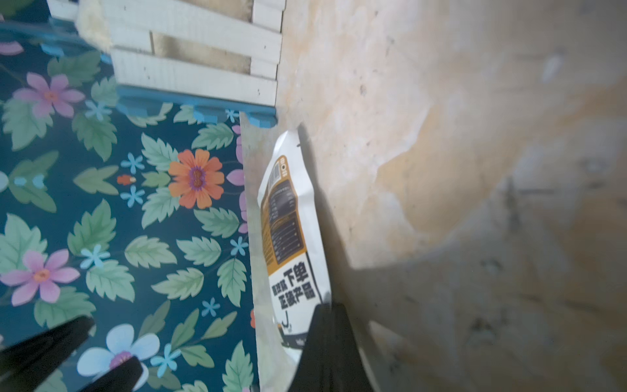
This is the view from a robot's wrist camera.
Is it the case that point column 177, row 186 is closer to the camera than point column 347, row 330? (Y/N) N
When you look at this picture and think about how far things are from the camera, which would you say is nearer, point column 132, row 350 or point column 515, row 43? point column 515, row 43
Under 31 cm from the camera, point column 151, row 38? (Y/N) Y
